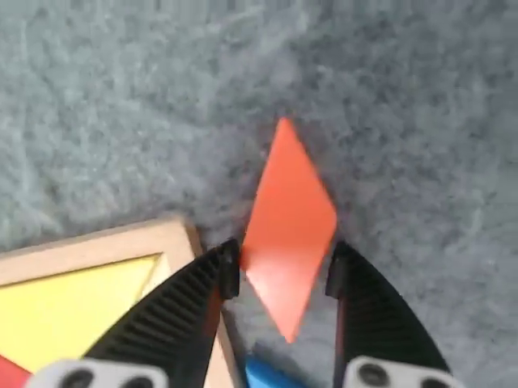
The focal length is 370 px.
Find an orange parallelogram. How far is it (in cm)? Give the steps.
Location: (287, 222)
Edge pixels: (250, 218), (329, 243)
Apparent size = √((329 - 250)² + (243 - 218)²) = 83 px
Real size ≈ 2.5 cm
Depth = focal length × real size / apparent size = 370 × 2.5 / 83 = 11.1 cm
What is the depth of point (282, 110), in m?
0.11
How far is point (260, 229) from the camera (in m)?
0.11
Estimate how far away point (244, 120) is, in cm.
11.1
